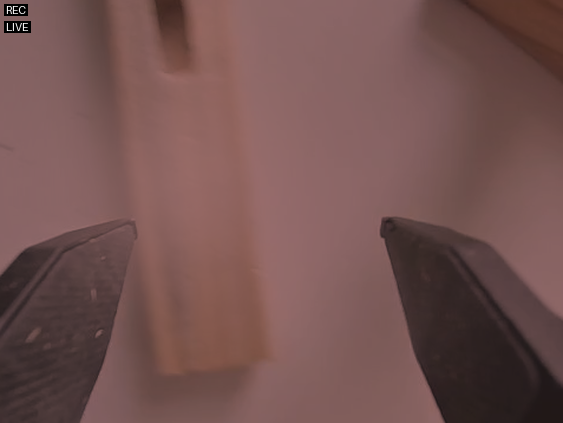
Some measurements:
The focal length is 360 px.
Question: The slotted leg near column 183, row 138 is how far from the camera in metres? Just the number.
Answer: 0.110

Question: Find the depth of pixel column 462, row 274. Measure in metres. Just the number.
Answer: 0.062

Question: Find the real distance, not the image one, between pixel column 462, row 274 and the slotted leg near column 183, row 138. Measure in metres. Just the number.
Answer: 0.084

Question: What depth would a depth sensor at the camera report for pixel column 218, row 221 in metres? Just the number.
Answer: 0.113

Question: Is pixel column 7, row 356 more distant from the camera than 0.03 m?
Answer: yep

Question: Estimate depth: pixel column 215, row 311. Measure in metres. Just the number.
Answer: 0.112

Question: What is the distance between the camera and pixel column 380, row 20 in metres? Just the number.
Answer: 0.132

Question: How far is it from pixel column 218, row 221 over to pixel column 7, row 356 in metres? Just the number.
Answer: 0.067

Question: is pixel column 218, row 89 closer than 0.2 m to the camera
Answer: yep

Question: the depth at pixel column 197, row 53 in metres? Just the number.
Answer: 0.111

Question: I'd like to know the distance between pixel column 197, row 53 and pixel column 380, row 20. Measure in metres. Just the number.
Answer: 0.069

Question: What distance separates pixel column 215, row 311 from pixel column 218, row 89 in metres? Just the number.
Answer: 0.070

